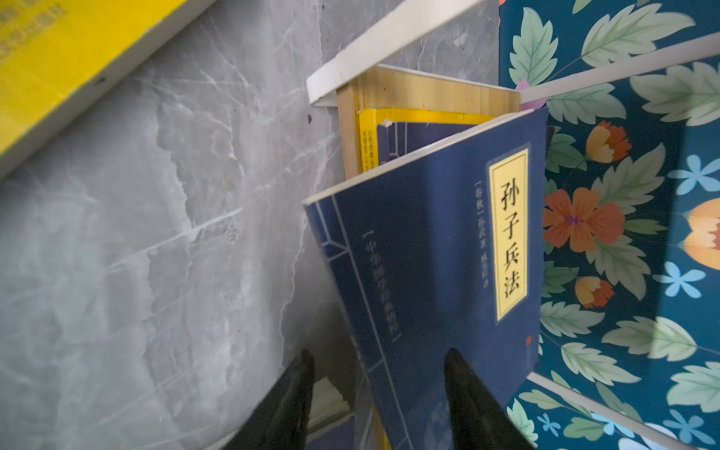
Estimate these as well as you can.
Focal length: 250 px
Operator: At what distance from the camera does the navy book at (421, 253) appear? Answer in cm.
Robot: Looks like 10.6 cm.
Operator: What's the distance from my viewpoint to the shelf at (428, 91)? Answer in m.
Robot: Depth: 0.152 m.
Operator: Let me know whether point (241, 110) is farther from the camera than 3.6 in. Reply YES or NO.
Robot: YES
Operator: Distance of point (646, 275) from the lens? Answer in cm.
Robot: Close to 26.1 cm.
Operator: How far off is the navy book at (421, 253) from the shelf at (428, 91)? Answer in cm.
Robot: Estimated: 9.7 cm.
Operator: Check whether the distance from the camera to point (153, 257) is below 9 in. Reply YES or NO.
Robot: YES
